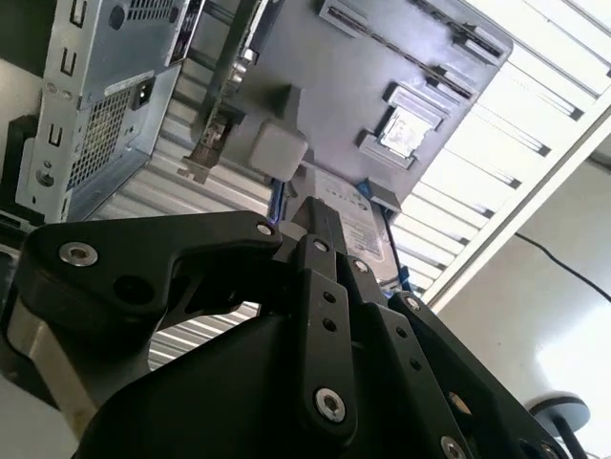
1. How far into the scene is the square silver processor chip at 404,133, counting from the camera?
34 cm
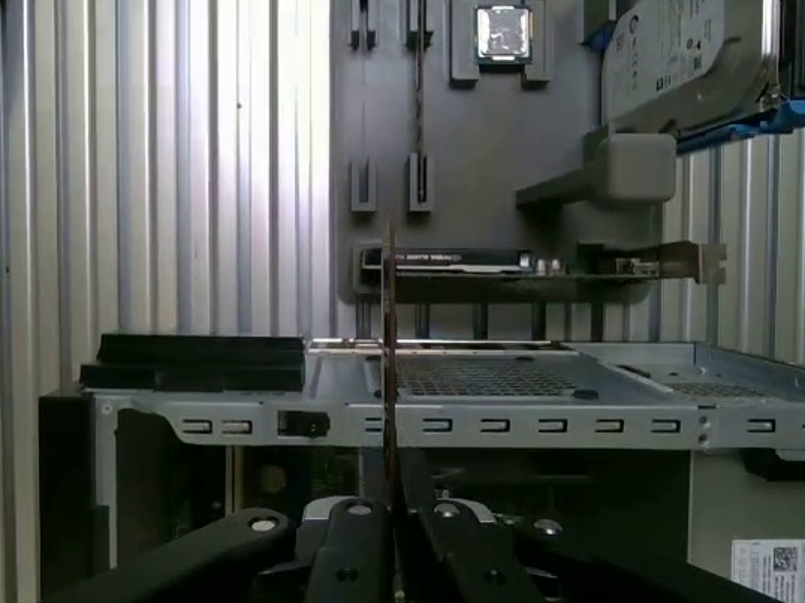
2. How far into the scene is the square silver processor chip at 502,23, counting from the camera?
37 cm
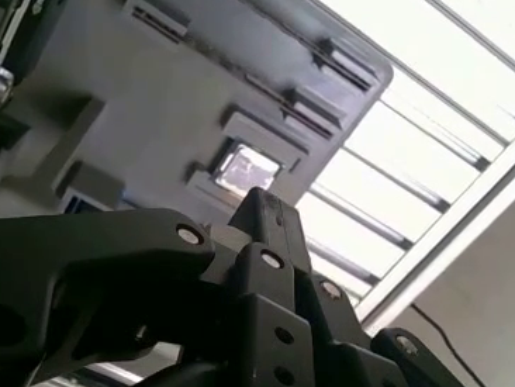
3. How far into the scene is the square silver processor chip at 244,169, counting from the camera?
36 cm
